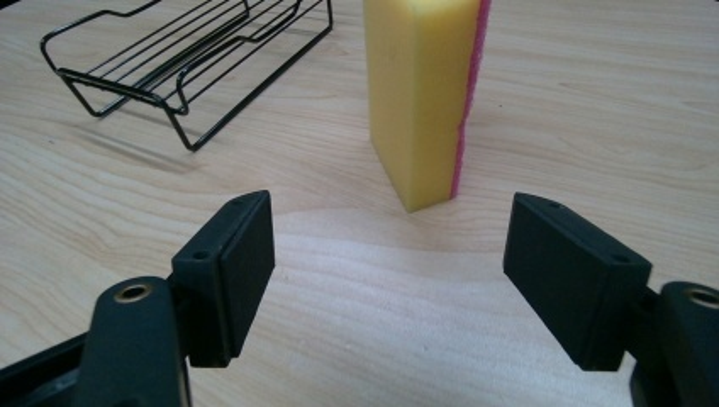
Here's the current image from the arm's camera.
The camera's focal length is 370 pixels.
> Depth estimate for the point at (394, 99), please. [m] Reply in plain English.
The depth is 0.174 metres.
> Depth estimate for the point at (238, 328), please. [m] Reply in plain English.
The depth is 0.077 metres.
> Depth estimate for the point at (204, 43), please. [m] Reply in plain English.
The depth is 0.362 metres.
> Depth estimate for the point at (640, 290), please. [m] Reply in plain English.
The depth is 0.069 metres.
> Depth estimate for the point at (182, 243), please. [m] Reply in plain English.
The depth is 0.206 metres.
> Depth estimate for the point at (207, 270), please. [m] Reply in plain English.
The depth is 0.068 metres.
> I need the actual distance from the point at (207, 270) to the point at (182, 243), not the on-screen one. [m] Reply in plain English.
roughly 0.156 metres
> Find the real distance, not the image one, between the point at (394, 99) and the point at (640, 290). [m] Reply in plain English.
About 0.129 metres.
